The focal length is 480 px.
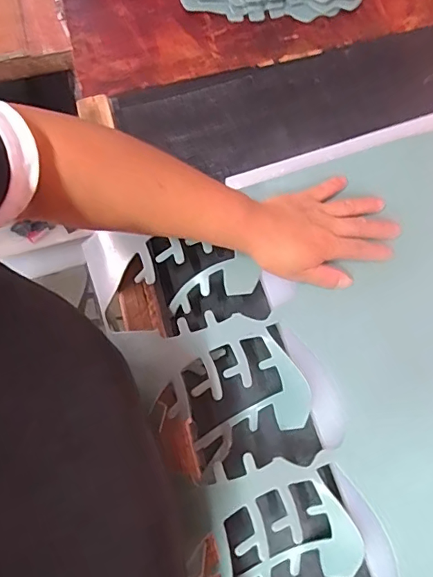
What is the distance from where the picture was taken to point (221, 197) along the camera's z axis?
399 millimetres

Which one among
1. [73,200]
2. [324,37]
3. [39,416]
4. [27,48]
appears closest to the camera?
[39,416]

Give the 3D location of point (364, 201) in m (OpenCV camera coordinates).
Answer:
(0.146, -0.086, 0.465)

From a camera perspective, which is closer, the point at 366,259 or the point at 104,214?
the point at 104,214

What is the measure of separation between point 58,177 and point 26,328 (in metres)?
0.14

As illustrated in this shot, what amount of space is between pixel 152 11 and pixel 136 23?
2.5cm

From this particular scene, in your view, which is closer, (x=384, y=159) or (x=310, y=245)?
(x=310, y=245)

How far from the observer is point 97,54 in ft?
1.83

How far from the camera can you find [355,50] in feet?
1.81

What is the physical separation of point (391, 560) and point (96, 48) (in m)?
0.60

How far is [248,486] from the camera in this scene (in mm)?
398

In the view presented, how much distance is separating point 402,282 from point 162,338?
9.38 inches

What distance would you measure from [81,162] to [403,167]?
0.32 meters

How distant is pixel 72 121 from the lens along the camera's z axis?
33.7 centimetres

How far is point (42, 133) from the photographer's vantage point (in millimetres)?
315

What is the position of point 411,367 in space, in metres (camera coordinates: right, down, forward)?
(0.185, 0.074, 0.452)

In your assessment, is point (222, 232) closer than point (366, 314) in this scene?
Yes

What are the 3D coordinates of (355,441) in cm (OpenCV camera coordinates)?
(12.3, 13.4, 42.3)

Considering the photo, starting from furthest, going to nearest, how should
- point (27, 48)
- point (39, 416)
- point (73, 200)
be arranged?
1. point (27, 48)
2. point (73, 200)
3. point (39, 416)

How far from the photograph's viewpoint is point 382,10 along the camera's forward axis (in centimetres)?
56.7

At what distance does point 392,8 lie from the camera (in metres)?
0.57

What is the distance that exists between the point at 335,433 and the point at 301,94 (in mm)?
363

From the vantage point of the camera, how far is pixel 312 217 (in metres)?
0.44
